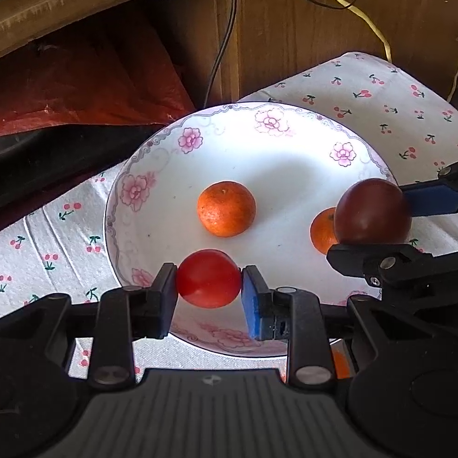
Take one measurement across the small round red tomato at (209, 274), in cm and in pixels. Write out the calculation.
Actual span ≈ 2.7 cm
Endpoints: (209, 249), (209, 309)
Apparent span = 309 - 249 = 60 px
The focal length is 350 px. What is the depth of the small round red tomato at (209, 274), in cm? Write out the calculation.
Distance = focal length × actual span / apparent span = 350 × 2.7 / 60 = 15.8 cm
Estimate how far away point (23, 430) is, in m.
0.040
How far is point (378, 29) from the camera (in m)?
0.298
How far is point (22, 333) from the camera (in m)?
0.073
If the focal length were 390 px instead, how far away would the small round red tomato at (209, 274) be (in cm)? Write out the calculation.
Distance = focal length × actual span / apparent span = 390 × 2.7 / 60 = 17.6 cm
